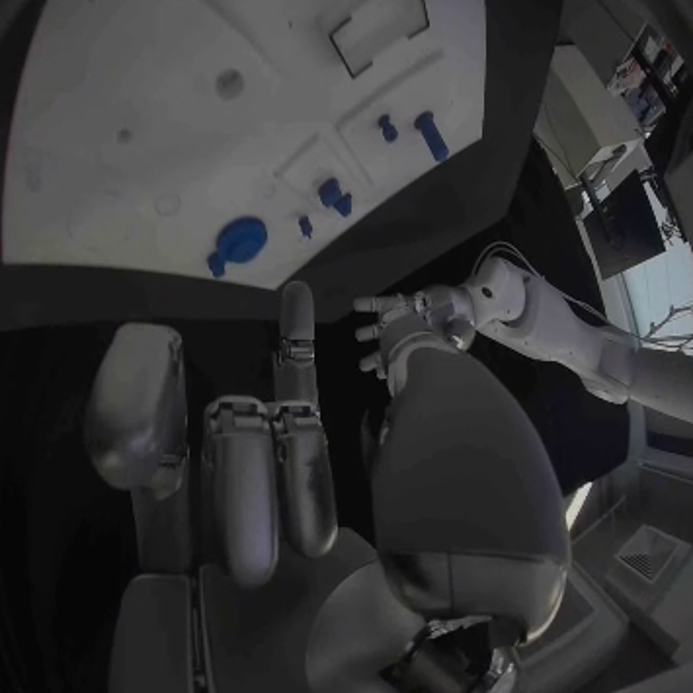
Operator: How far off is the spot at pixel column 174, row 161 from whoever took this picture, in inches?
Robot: 6
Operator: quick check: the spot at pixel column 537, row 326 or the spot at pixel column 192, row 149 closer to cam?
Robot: spot at pixel column 192, row 149
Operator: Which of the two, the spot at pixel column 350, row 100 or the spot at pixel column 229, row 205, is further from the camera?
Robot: spot at pixel column 229, row 205
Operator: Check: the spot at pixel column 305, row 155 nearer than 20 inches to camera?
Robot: Yes
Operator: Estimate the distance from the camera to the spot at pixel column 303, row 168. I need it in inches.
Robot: 10
